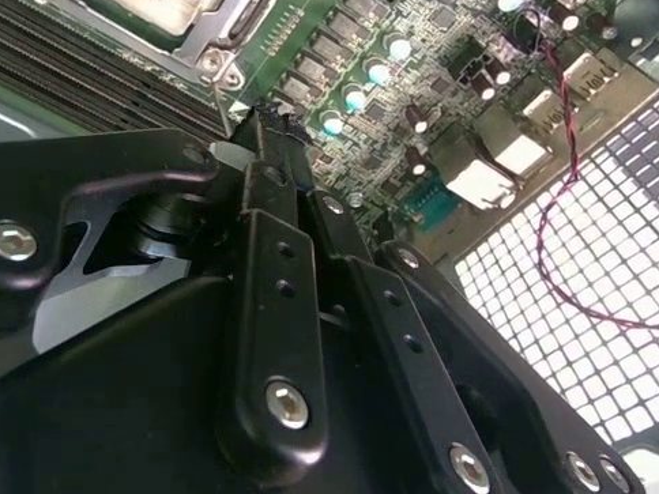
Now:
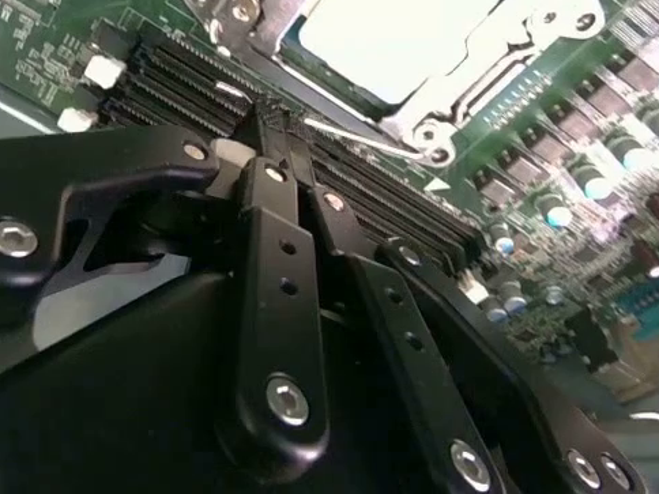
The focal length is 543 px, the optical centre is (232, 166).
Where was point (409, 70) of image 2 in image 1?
[184, 7]
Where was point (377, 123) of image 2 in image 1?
[171, 53]
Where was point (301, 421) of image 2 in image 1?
on the gripper
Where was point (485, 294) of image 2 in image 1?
hidden
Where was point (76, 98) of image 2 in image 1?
out of view
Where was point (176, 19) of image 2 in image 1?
out of view
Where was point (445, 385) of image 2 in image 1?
on the gripper
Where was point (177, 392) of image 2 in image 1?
on the gripper
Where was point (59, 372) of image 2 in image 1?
on the gripper
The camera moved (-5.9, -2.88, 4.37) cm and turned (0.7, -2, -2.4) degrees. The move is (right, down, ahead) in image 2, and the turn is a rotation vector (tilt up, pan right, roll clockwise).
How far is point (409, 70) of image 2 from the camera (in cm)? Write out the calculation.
Match in image 1: (184, 7)
Lens distortion: small
Without the rotation = (184, 7) rotated by (-0.7, 2, 2.4) degrees = (210, 13)
Disparity in x = 210 - 409 = -199 px
Pixels from centre = 210 - 232 = -22 px
Depth = (focal length * move right - pixels from centre * move ahead) / disparity = (543 * (-5.9) - (-22) * 4.37) / (-199) = (-3203.7 - (-96.14)) / (-199) = -3107.56 / (-199) = 15.6 cm
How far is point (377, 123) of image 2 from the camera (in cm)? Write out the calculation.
Match in image 1: (171, 53)
Lens distortion: small
Without the rotation = (171, 53) rotated by (-0.7, 2, 2.4) degrees = (195, 58)
Disparity in x = 195 - 377 = -182 px
Pixels from centre = 195 - 232 = -37 px
Depth = (focal length * move right - pixels from centre * move ahead) / disparity = (543 * (-5.9) - (-37) * 4.37) / (-182) = (-3203.7 - (-161.69)) / (-182) = -3042.01 / (-182) = 16.7 cm
